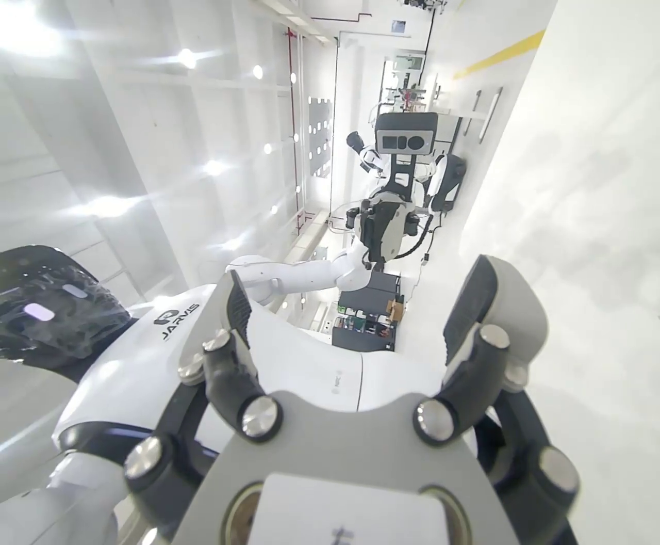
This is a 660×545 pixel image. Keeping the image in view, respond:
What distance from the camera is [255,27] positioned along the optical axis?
15.788 ft

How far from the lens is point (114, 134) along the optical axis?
3234 millimetres

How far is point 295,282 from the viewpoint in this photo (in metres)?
0.631

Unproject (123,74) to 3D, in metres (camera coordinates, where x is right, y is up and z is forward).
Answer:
(-3.125, 2.484, 3.160)

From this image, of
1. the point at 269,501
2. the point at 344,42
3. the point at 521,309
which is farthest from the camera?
the point at 344,42

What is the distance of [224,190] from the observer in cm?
495.9

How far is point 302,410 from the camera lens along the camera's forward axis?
62 mm

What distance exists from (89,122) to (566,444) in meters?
4.947

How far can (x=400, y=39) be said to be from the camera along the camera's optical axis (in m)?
5.513

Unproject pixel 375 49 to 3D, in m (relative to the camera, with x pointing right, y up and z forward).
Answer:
(0.635, 5.091, 5.696)

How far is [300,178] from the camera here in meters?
7.164

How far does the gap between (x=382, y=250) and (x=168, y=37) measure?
5459mm

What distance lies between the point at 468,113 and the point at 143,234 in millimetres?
5047

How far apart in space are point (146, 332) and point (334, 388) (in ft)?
1.033

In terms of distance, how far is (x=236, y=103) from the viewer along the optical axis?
15.764 ft

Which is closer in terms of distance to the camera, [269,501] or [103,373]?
[269,501]

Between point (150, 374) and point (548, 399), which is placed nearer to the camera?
point (548, 399)

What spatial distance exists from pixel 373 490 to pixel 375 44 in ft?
25.226

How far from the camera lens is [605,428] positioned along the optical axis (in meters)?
0.206

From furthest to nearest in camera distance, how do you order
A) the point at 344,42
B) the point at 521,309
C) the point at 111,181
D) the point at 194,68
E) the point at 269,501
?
the point at 344,42
the point at 194,68
the point at 111,181
the point at 521,309
the point at 269,501

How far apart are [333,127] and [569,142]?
7.206 m

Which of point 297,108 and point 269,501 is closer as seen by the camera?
point 269,501

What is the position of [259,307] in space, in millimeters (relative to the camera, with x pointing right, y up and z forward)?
(-197, -114, 498)
